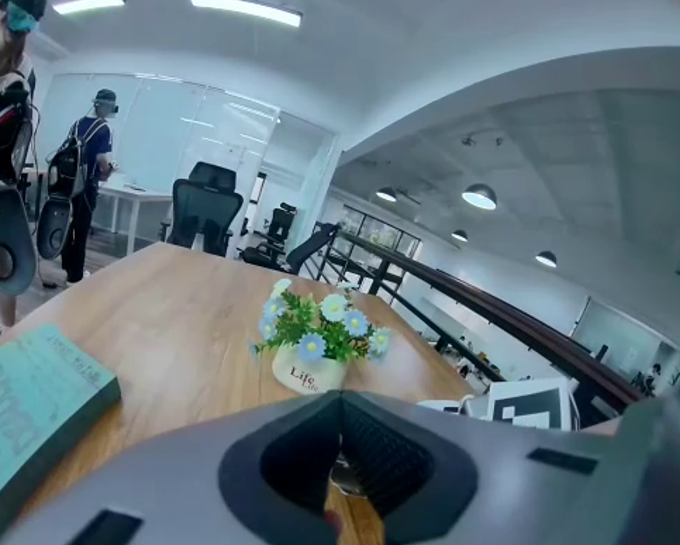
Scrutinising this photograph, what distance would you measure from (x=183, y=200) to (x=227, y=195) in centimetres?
32.4

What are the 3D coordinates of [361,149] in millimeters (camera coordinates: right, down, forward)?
(285, -1624, 2601)

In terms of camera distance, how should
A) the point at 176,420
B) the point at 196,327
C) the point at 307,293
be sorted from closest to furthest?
1. the point at 176,420
2. the point at 196,327
3. the point at 307,293

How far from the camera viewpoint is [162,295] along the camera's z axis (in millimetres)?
384

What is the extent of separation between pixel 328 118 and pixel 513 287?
5230 millimetres

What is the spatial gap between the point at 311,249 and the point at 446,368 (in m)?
1.706

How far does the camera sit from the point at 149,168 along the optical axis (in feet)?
7.124

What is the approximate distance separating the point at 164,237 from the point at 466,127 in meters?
3.898

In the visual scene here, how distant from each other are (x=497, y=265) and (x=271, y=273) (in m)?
5.799

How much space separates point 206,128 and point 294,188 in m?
2.287

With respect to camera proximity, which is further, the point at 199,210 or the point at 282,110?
the point at 282,110

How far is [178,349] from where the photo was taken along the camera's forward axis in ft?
0.908

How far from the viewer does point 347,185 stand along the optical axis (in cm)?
510.2

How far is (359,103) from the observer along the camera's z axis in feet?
8.631

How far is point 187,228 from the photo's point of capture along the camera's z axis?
4.582ft

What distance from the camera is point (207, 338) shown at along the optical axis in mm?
332

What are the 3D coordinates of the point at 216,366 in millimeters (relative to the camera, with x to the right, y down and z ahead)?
(-194, 147, 283)

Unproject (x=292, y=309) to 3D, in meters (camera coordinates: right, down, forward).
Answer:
(-0.065, 0.050, 0.282)

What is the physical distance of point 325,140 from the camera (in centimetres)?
318.6

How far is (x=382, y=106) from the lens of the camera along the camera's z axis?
216.2 centimetres

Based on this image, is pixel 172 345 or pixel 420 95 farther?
pixel 420 95

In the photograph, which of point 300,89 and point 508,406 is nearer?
point 508,406

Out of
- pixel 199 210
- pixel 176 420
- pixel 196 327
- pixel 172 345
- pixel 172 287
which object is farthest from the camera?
pixel 199 210
